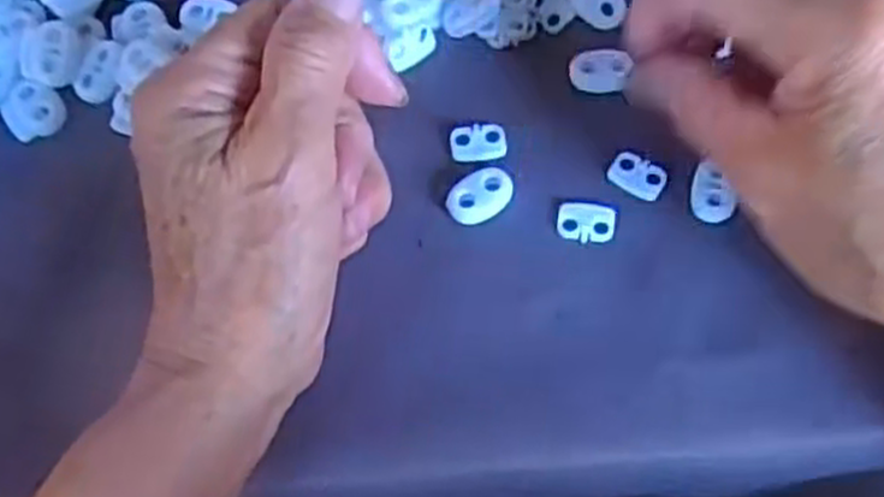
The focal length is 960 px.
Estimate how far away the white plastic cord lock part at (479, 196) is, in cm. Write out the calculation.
Edge pixels: (450, 216), (510, 176)
Real size ≈ 2.4 cm
Size in the image = √((510 - 450)² + (216 - 176)²) = 72 px
Depth = focal length × real size / size in the image = 960 × 2.4 / 72 = 32.0 cm
